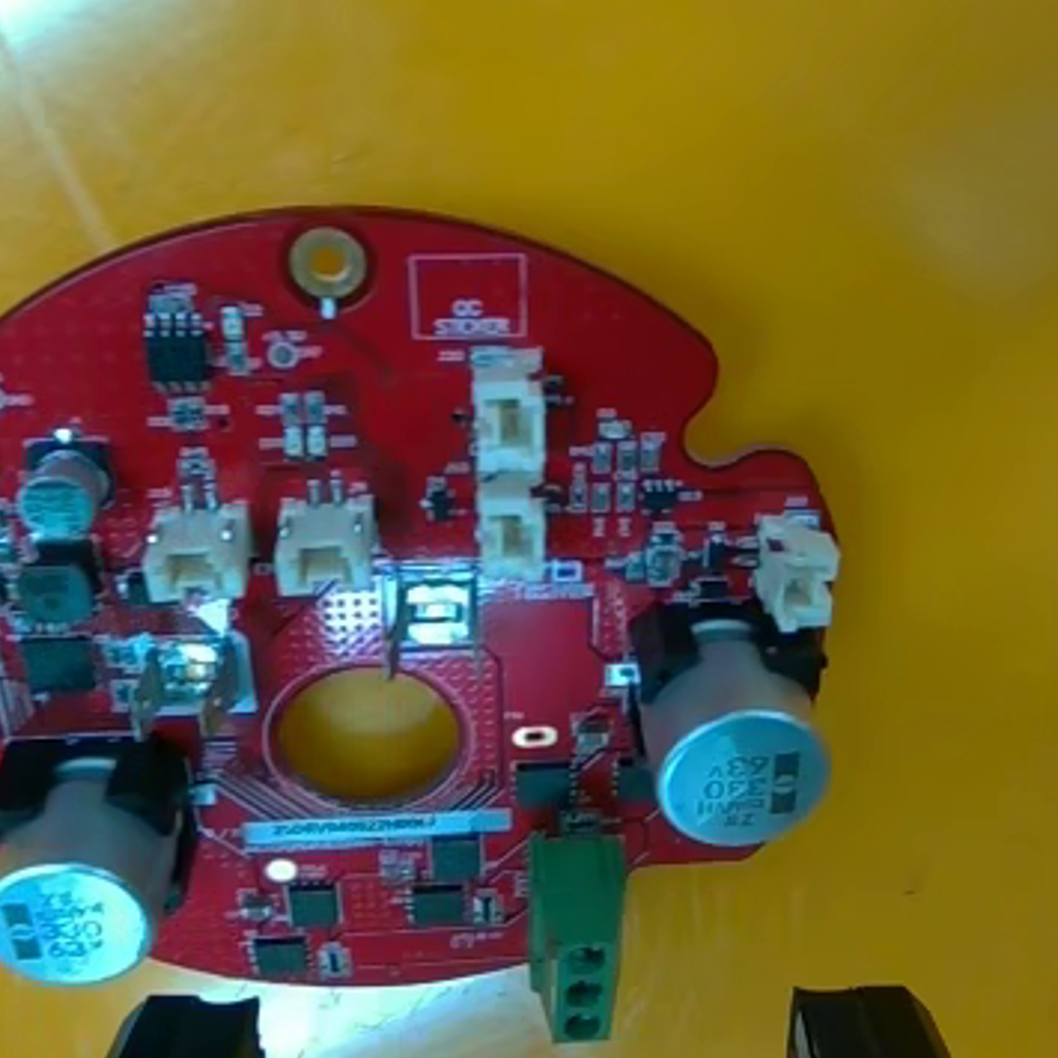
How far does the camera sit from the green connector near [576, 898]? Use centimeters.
12.0 cm
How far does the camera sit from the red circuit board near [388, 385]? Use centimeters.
10.1 cm
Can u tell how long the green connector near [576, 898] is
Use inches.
0.8 in
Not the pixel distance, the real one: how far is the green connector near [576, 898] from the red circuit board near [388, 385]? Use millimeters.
57 mm
